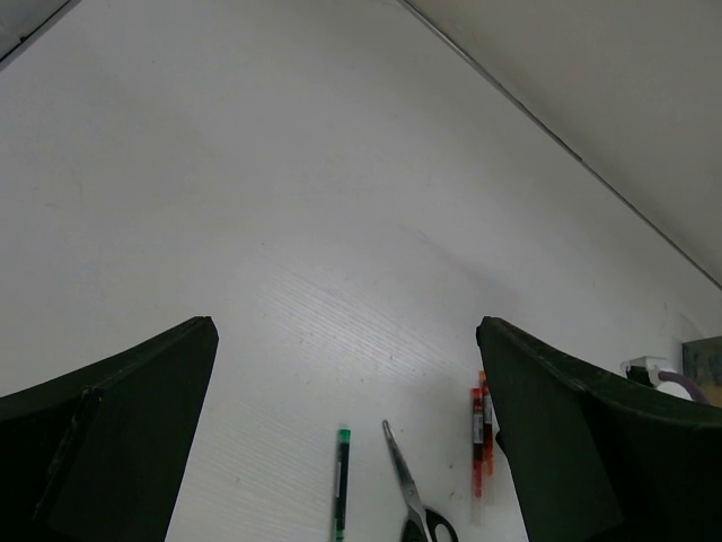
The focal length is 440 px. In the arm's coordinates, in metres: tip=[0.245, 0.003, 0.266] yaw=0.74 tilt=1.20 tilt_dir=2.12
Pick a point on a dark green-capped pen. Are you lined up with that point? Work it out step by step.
Dark green-capped pen: at (340, 480)
Going straight down, the gripper lands at: (223, 368)
Error right in the image ≈ 0.108 m
Error up in the image ≈ -0.098 m
Image right, in the arm's axes = (cos(yaw), sin(yaw)) = (cos(0.74), sin(0.74)) = (0.738, 0.674)
Image up, in the arm's axes = (-sin(yaw), cos(yaw)) = (-0.674, 0.738)
Move = error right × image right + error up × image up = 0.108 × (0.738, 0.674) + (-0.098) × (-0.674, 0.738) = (0.146, 0.000) m
Target = tip + move = (0.245, 0.003) + (0.146, 0.000) = (0.391, 0.003) m
Length of the move = √(0.146² + 0.000²) = 0.146 m
Lined up (within 0.02 m)? 0.146 ≥ 0.02, so no
